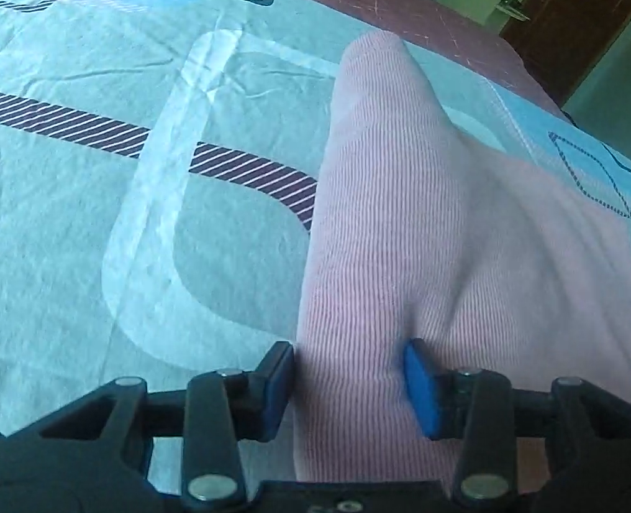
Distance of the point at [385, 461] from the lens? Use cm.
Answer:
13.2 cm or so.
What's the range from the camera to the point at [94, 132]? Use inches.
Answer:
The depth is 7.6 in.
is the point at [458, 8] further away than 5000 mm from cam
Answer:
No
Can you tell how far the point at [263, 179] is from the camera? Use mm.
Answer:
Close to 219 mm.
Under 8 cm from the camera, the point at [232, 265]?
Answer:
No
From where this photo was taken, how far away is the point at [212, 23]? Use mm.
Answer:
Looks like 297 mm.
